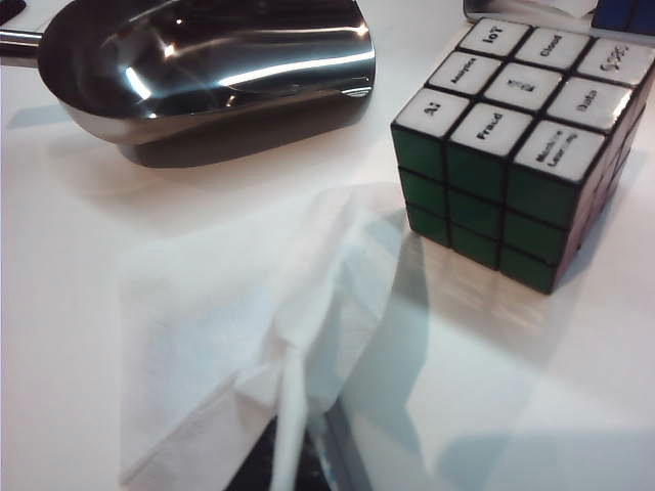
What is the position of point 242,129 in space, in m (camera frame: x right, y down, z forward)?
(-0.050, -0.063, 0.255)

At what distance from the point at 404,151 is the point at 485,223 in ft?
0.112

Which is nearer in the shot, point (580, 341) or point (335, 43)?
point (580, 341)

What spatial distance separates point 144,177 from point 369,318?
157mm

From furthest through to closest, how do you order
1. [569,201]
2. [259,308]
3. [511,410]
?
[259,308]
[511,410]
[569,201]

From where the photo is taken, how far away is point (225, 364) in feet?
0.583

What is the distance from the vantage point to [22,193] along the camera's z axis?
280 mm

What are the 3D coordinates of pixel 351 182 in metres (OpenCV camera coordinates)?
(0.008, -0.028, 0.214)

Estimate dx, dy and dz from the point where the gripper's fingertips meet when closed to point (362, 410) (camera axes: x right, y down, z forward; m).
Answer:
(0.019, 0.020, 0.063)

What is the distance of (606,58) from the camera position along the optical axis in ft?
0.434

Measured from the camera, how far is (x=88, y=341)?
0.677 ft

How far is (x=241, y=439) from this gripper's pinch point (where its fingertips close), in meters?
0.072

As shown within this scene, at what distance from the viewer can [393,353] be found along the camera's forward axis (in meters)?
0.167

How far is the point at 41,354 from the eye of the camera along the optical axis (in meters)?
0.210

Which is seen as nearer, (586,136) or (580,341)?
(586,136)

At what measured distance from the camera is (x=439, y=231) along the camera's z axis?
171 mm

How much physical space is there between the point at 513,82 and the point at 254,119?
0.133 meters

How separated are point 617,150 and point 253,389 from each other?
0.446ft

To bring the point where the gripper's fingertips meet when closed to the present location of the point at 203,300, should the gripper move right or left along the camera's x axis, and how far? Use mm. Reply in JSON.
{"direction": "left", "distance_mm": 47}

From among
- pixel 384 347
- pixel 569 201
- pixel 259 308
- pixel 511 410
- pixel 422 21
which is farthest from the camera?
pixel 422 21

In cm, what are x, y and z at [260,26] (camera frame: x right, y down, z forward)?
(-4.1, -12.3, 26.5)

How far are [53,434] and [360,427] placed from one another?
0.411 feet

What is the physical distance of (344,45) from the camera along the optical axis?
25.5 centimetres

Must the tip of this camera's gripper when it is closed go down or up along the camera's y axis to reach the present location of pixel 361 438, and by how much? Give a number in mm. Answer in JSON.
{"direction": "down", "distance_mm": 27}

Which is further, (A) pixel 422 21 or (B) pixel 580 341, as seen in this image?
(A) pixel 422 21

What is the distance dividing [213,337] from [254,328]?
18 millimetres

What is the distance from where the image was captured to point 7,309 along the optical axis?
0.230 meters
